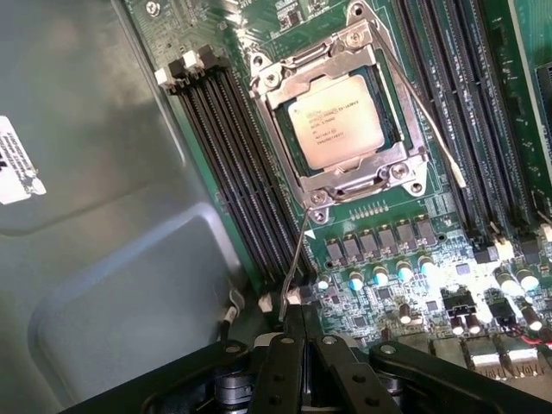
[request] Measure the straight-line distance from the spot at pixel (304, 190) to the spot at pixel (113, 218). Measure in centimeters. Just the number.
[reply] 10.0
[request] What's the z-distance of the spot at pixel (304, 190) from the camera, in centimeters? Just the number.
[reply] 19.4
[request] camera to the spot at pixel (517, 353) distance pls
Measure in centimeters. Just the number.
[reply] 18.1
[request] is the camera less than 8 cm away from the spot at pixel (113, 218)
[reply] no
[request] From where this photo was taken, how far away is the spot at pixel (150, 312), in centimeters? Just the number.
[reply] 15.4
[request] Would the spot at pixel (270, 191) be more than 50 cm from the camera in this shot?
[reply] no
